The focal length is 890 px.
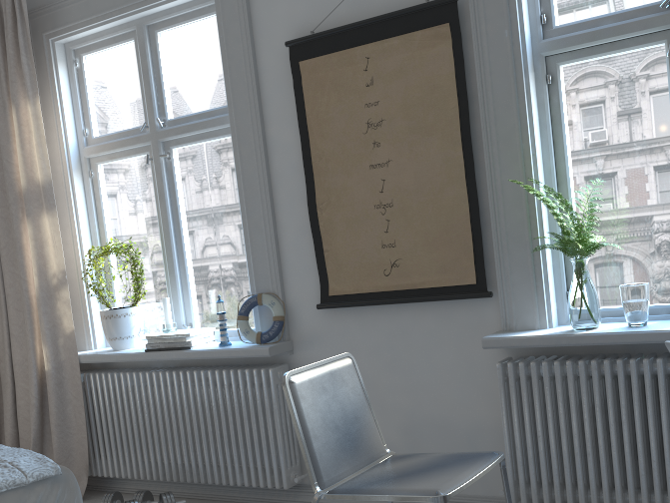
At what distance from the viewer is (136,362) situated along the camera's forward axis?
175 inches

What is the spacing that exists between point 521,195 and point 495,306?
44cm

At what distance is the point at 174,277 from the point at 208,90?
0.92 m

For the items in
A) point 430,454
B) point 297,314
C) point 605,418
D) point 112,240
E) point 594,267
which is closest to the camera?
point 430,454

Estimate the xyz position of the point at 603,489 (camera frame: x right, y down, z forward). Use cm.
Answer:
(95, 84, 312)

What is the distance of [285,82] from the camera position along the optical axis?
386 centimetres

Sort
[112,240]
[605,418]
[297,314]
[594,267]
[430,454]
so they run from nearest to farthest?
1. [430,454]
2. [605,418]
3. [594,267]
4. [297,314]
5. [112,240]

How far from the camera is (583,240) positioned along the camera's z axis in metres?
3.12

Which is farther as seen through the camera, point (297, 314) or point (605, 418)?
point (297, 314)

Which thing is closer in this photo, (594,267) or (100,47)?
(594,267)

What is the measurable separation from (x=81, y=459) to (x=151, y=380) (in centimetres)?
64

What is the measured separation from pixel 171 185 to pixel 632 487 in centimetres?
252

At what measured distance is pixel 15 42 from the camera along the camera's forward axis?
4.38 m

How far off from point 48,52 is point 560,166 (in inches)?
106

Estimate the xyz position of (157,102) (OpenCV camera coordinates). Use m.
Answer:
(-0.87, -0.73, 4.36)

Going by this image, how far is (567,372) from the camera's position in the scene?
316 centimetres

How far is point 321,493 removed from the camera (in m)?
2.55

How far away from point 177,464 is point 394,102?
6.55 ft

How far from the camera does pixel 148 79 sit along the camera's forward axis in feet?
14.3

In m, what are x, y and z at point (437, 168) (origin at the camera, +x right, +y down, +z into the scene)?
(0.39, -0.32, 3.48)

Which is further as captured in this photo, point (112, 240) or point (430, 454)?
point (112, 240)

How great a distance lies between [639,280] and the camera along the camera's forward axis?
10.8 feet

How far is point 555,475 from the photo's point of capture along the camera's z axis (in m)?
3.20
